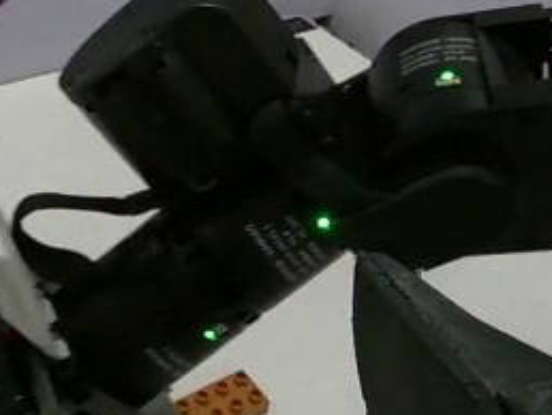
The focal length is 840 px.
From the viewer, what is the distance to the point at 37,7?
0.760m

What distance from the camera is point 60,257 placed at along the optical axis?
32.4 centimetres

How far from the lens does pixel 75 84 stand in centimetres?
26.2

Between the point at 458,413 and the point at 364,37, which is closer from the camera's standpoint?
the point at 458,413

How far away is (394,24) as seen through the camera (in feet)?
3.389

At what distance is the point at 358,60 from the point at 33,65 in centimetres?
38.0

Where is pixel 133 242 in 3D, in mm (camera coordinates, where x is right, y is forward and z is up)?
(-53, 309, -13)

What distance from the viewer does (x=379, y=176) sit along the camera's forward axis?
0.889 feet

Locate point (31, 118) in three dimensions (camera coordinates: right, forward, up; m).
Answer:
(-0.226, 0.755, 0.082)

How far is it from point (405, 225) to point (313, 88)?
5.7cm

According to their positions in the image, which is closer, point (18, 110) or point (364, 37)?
point (18, 110)

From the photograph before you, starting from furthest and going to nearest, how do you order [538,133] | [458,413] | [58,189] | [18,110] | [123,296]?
[18,110]
[58,189]
[123,296]
[538,133]
[458,413]

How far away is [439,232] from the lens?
266 mm

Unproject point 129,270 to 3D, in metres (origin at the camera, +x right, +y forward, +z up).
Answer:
(-0.053, 0.302, -0.023)

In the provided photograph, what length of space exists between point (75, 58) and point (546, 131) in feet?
0.488

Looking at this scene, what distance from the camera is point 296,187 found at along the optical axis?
27.6 centimetres

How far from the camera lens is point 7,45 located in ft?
2.503

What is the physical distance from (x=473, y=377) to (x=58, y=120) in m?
0.712

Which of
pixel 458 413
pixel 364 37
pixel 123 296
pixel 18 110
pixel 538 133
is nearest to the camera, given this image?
pixel 458 413

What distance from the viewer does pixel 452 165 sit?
0.848 feet

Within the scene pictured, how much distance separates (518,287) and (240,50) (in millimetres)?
526

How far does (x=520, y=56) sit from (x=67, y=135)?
21.29 inches
